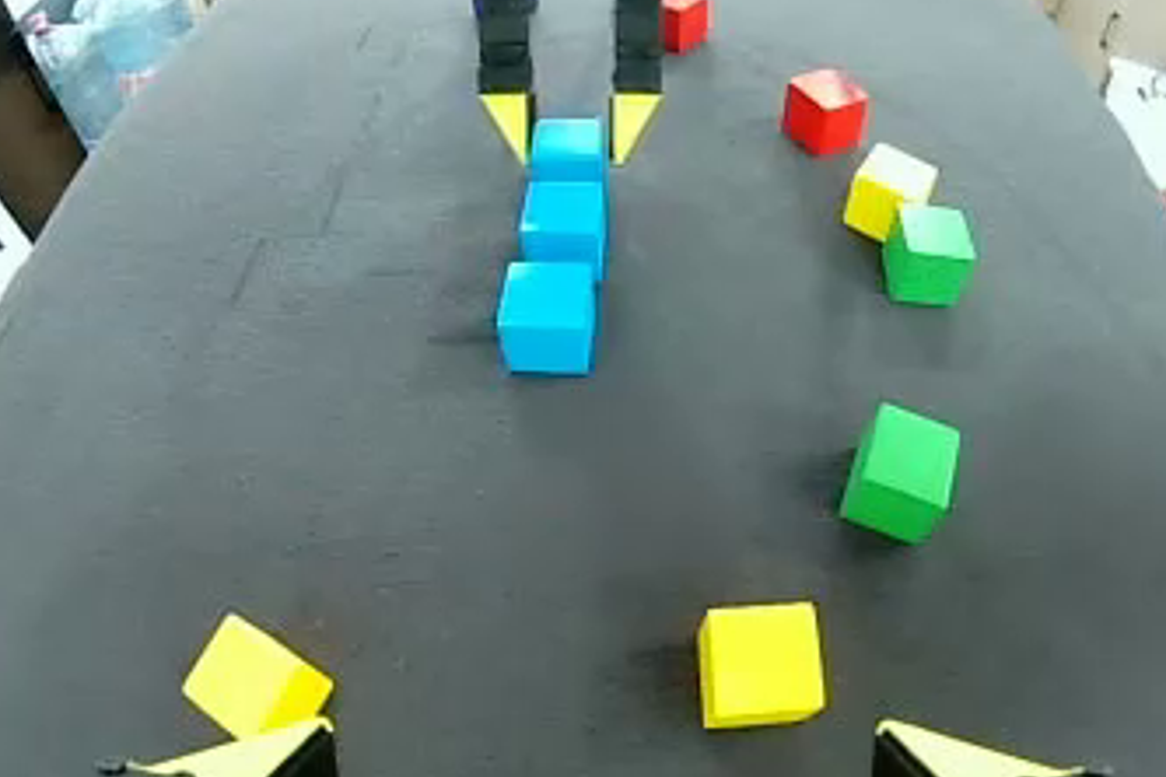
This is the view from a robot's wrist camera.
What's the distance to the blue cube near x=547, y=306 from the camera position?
~25.2 centimeters.

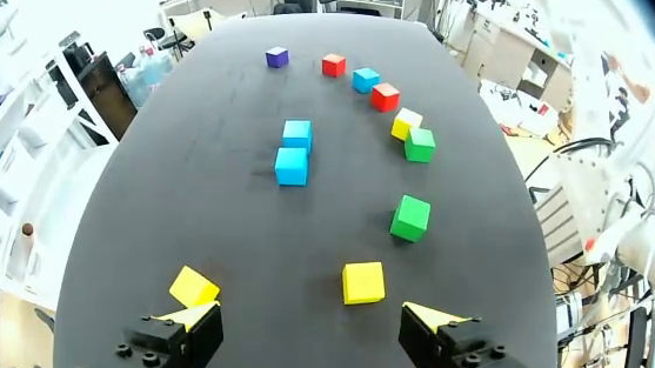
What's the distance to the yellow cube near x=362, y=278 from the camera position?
~19.3 centimeters.

